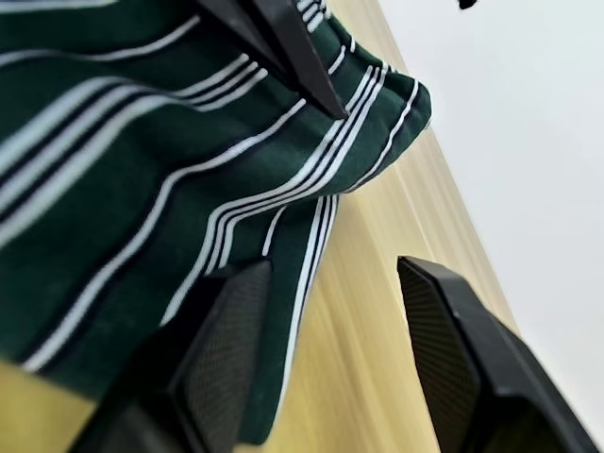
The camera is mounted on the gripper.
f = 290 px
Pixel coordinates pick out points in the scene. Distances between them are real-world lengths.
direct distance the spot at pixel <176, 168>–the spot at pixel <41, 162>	4 cm.
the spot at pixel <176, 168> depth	10 cm.
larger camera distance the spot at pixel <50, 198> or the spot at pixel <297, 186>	The spot at pixel <297, 186>.
